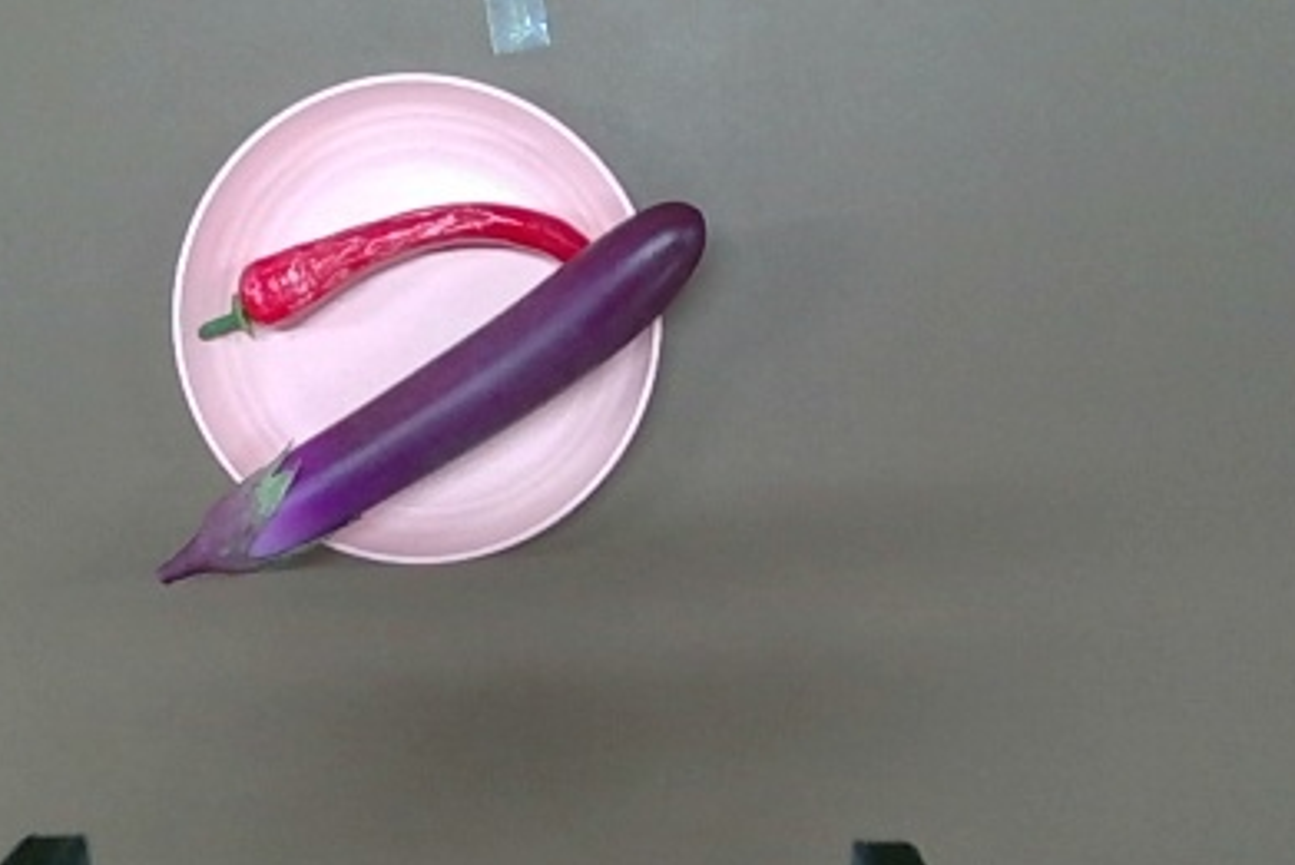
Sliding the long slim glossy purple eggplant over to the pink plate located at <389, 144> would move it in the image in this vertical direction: up.
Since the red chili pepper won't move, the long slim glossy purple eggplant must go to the left in the image to meet it.
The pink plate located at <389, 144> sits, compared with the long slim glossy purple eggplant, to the left in the photo.
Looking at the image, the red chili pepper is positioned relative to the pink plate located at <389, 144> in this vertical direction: down.
